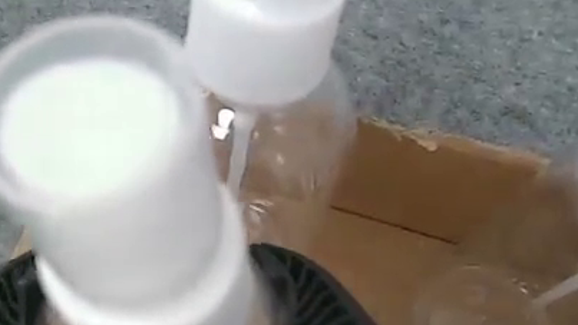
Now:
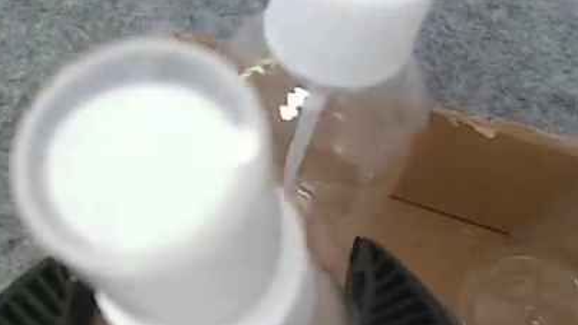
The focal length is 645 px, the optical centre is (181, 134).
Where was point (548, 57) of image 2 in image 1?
[499, 70]
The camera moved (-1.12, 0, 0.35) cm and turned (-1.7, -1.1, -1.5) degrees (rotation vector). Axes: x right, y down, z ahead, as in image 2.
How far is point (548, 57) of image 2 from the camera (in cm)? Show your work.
Match in image 1: (499, 70)
Lens distortion: small
With the camera's turn undone = (499, 70) rotated by (1.7, 1.1, 1.5) degrees = (517, 59)
Parallax in x = 517 - 548 = -31 px
Pixels from centre = 517 - 181 = 336 px
Depth = (focal length * move right - pixels from centre * move ahead) / parallax = (645 * (-1.12) - 336 * 0.35) / (-31) = (-722.4 - 117.6) / (-31) = -840 / (-31) = 27.1 cm
